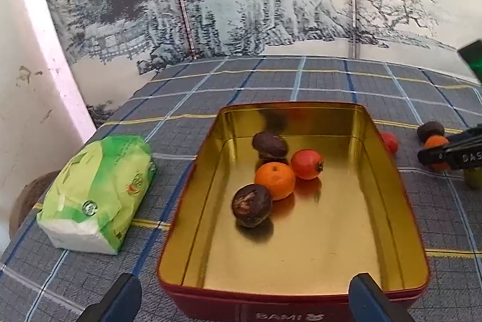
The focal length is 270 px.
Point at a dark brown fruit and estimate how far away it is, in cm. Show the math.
Position in the image: (250, 204)
Edge pixels: (243, 186), (261, 223)
Size in pixels = sqrt((261 - 243)**2 + (223 - 186)**2) = 41 px
Real size ~ 3.5 cm
Depth = focal length * real size / size in pixels = 270 * 3.5 / 41 = 23.0 cm
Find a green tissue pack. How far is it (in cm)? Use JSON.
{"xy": [91, 204], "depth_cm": 22.6}
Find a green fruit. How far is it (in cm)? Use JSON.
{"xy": [472, 179], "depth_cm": 22.2}
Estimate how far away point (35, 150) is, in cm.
73.4
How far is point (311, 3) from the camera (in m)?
0.580
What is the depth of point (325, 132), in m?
0.316
